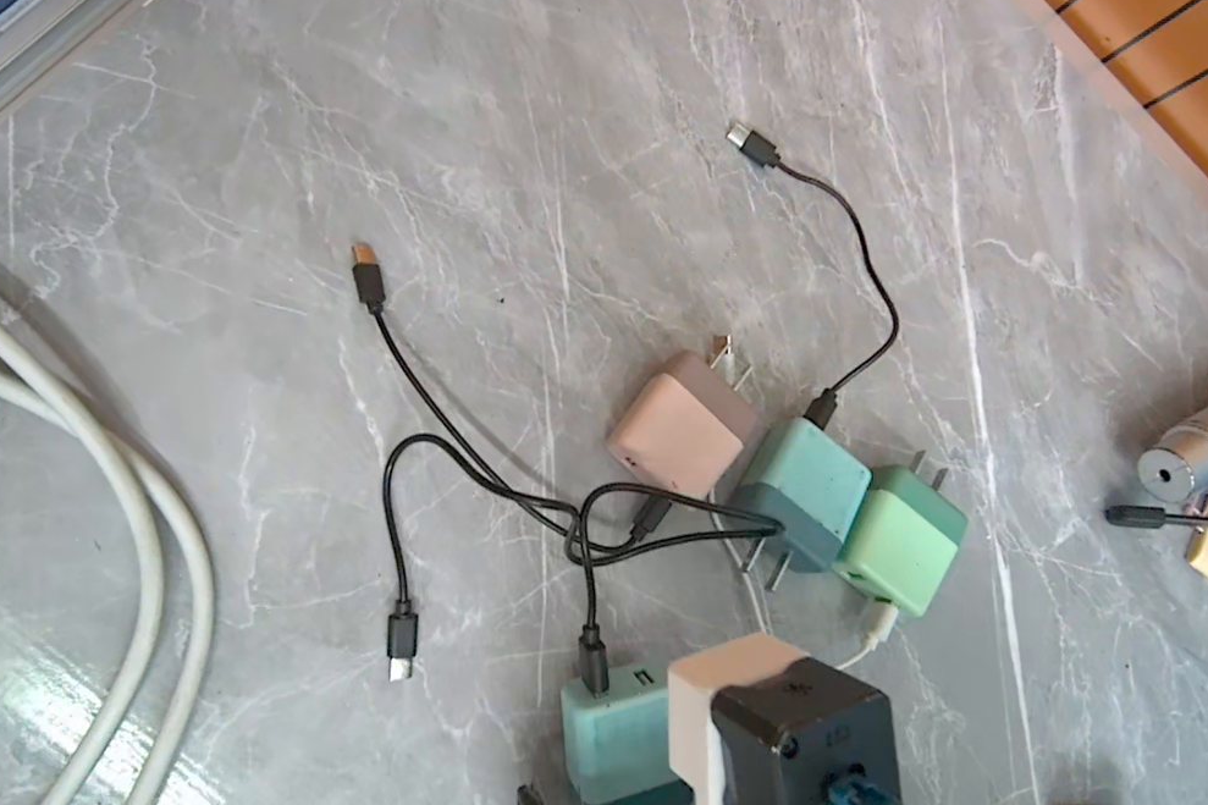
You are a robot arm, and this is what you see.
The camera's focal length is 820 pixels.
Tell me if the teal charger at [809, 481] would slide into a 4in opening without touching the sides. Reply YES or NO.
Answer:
YES.
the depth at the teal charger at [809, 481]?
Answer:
32.4cm.
